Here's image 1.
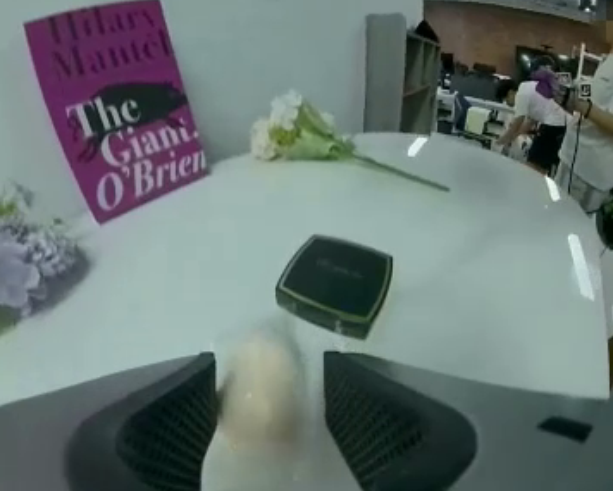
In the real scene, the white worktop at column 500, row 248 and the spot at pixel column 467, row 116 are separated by one hundred twenty inches, point to point.
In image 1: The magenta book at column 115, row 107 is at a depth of eight inches.
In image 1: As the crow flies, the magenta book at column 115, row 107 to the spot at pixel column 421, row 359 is fourteen inches.
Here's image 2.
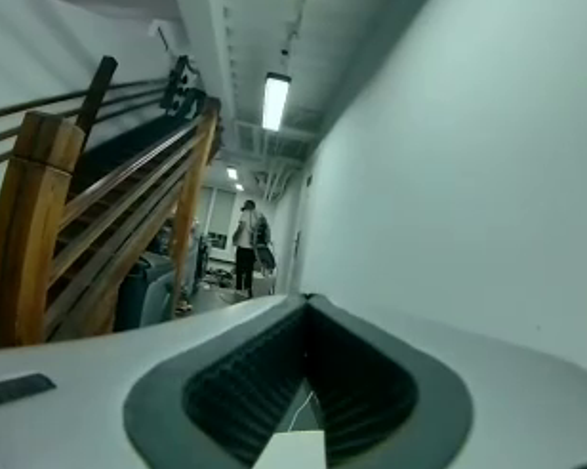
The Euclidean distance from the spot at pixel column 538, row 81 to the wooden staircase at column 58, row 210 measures fifty-seven inches.
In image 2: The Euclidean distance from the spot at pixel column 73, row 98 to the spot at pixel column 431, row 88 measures one hundred twenty-five inches.
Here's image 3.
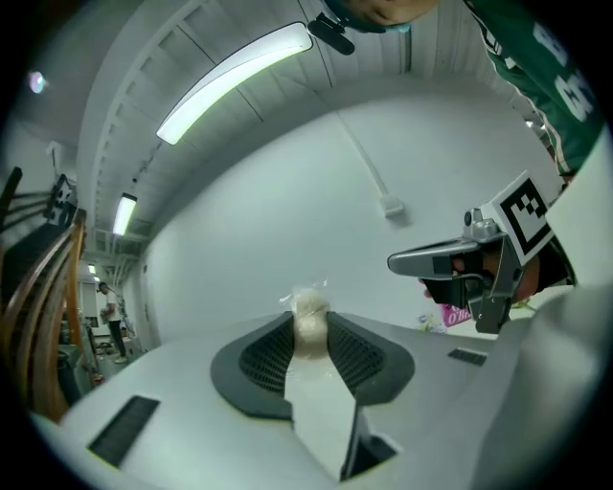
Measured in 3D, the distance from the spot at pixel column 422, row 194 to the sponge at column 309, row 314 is twenty-nine inches.
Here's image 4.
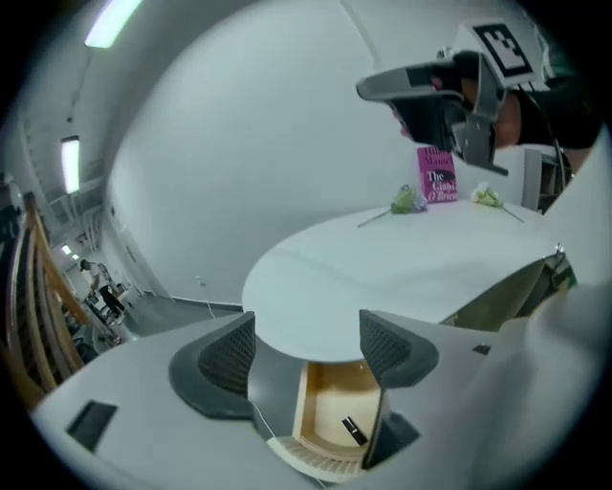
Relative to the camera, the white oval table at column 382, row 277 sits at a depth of eleven inches.
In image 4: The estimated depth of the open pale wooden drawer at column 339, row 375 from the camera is eleven inches.
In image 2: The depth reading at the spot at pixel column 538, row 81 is seventeen inches.
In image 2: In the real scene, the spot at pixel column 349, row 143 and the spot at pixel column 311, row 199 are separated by fifty inches, point to point.
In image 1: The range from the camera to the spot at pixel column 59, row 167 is eight inches.
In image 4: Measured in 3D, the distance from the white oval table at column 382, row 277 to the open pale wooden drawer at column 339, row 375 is eleven inches.
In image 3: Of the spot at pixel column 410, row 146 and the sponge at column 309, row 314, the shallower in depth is the sponge at column 309, row 314.
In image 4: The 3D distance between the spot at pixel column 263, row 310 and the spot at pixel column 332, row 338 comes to six inches.
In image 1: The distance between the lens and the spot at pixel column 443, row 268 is eight inches.
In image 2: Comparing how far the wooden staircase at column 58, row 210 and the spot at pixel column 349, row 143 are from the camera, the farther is the spot at pixel column 349, row 143.
